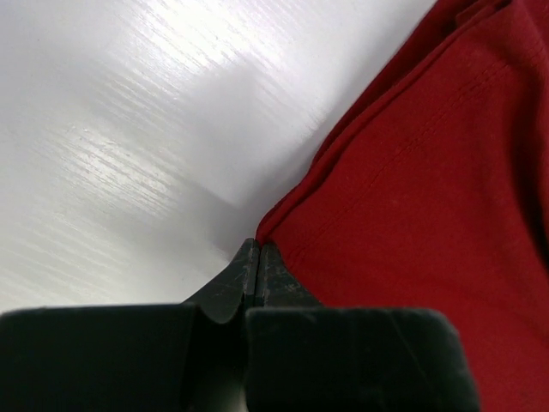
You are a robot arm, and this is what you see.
Of the spot at column 263, row 21 and the spot at column 532, row 270, the lower depth value goes to the spot at column 263, row 21.
Looking at the spot at column 295, row 50 and the spot at column 409, row 303, the one further back is the spot at column 409, row 303.
Straight-line distance, the spot at column 409, row 303 to the spot at column 263, row 21: 15.5 centimetres.
The distance between the lens and the spot at column 79, row 291 is 16.0 centimetres.
Measured from the camera, the spot at column 106, row 120 is 13.7 centimetres away.
The spot at column 11, row 306 is at a depth of 15.7 centimetres.
